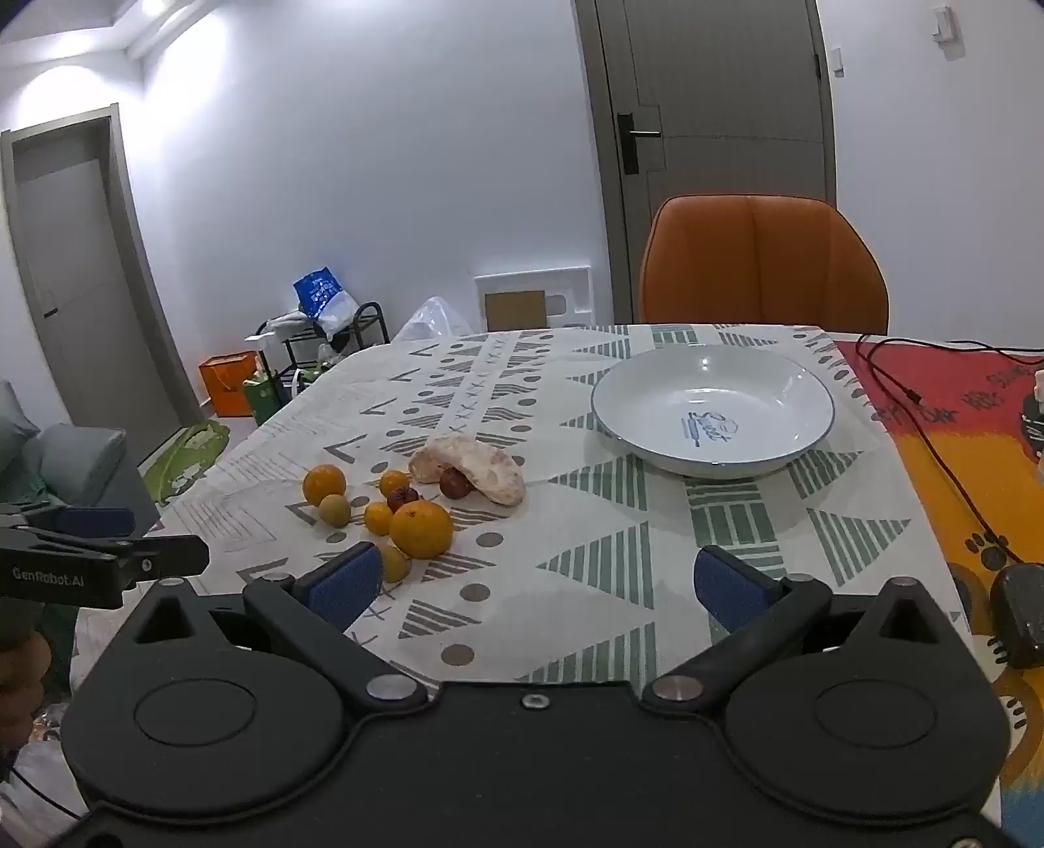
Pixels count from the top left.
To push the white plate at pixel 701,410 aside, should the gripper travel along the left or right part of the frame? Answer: right
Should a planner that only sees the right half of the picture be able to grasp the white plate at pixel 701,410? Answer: yes
